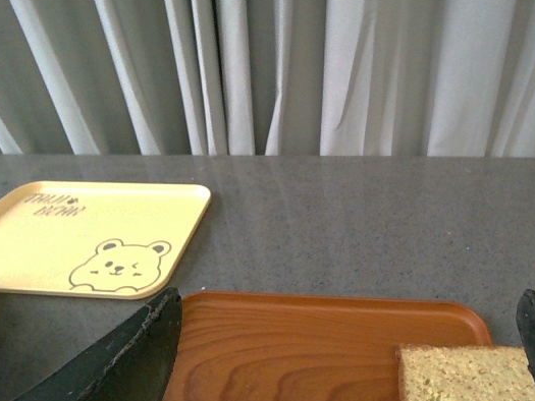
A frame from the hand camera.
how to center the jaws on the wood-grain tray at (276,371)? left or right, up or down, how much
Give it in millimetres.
Left: 43 mm; down: 227 mm
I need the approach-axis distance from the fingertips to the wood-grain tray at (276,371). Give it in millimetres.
156 mm
